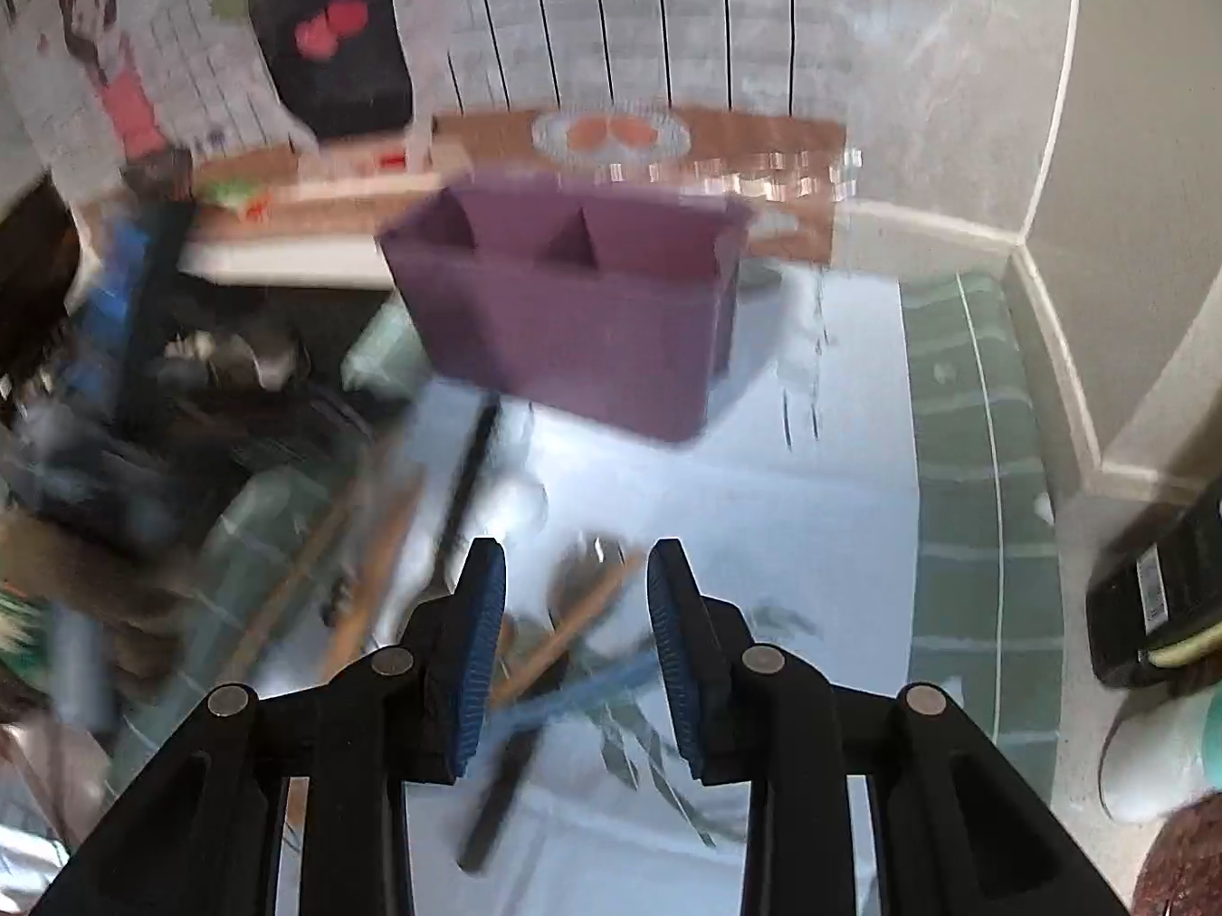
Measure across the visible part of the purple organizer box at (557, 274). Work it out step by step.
Physical size ≈ 12.6 cm
Edges: (539, 401), (571, 178)
Apparent size = √((571 - 539)² + (401 - 178)²) = 225 px
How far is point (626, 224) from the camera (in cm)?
28.7
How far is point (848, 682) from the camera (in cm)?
20.0
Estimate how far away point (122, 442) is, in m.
0.128
